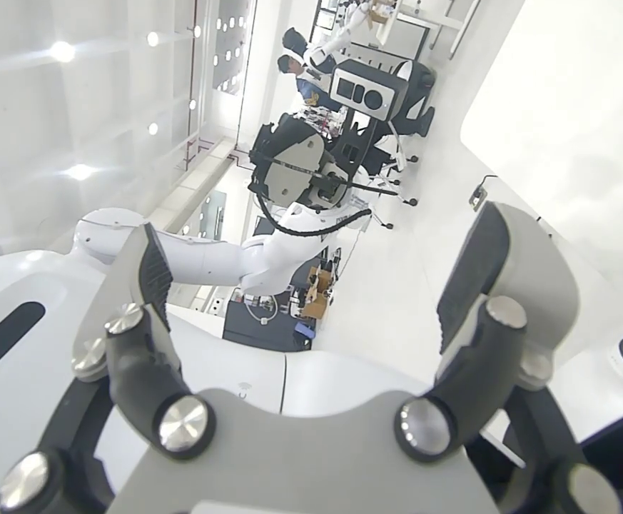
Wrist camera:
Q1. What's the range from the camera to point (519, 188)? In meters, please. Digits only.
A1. 0.435

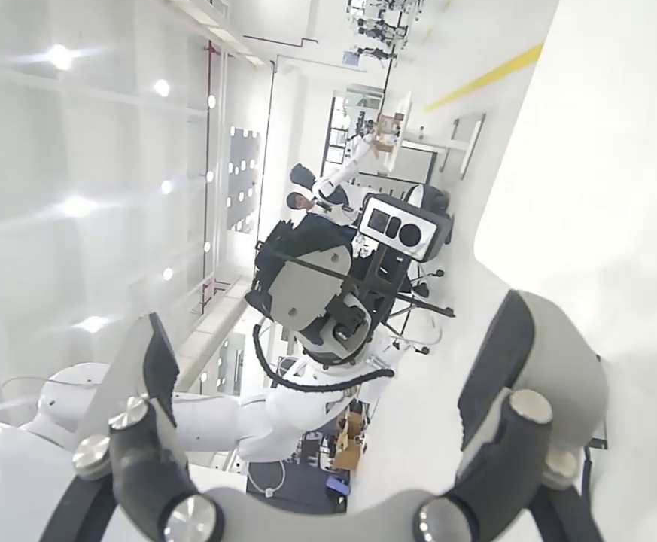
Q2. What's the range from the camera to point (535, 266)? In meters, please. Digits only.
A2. 0.437

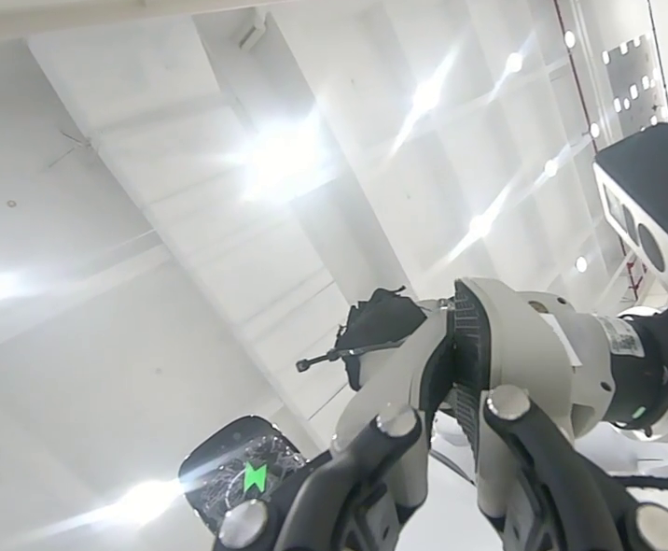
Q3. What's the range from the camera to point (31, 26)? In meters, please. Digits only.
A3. 4.586

